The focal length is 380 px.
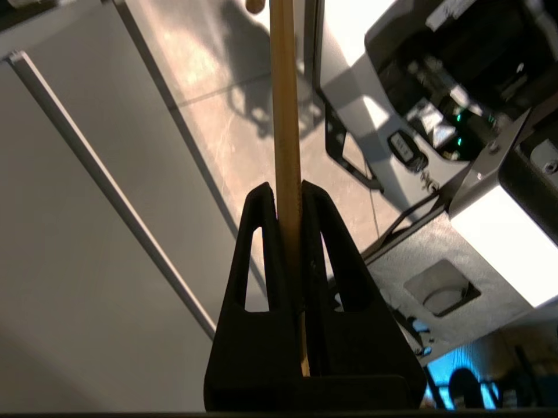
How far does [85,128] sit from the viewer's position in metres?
0.44

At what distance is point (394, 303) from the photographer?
0.42 metres

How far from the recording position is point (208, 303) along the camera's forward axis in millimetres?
676

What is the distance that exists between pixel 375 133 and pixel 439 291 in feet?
1.11

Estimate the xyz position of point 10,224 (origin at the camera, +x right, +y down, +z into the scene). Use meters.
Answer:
(-0.227, 0.013, 0.300)

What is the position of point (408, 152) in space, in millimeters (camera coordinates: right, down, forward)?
(148, -65, 446)

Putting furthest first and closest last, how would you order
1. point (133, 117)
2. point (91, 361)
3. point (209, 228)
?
point (209, 228), point (133, 117), point (91, 361)

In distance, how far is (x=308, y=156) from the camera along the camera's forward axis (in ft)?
3.13

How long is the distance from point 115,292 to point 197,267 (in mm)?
270

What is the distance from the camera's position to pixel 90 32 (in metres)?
0.54

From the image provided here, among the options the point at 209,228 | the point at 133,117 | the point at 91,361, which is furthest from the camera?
the point at 209,228

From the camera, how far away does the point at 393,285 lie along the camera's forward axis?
409 mm

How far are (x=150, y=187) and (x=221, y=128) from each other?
391 millimetres

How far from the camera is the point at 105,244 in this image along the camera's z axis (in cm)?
41.5

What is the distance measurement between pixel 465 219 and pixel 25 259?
0.39 meters

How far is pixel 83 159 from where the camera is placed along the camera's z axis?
16.54 inches

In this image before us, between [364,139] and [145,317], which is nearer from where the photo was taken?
[145,317]

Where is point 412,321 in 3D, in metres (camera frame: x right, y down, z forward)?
(0.147, 0.126, 0.426)

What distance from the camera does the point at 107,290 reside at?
1.296 ft

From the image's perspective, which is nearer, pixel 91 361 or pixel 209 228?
pixel 91 361

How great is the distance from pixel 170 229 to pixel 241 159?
42.7cm

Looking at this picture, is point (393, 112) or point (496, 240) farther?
point (393, 112)

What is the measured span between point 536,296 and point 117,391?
42.4 centimetres
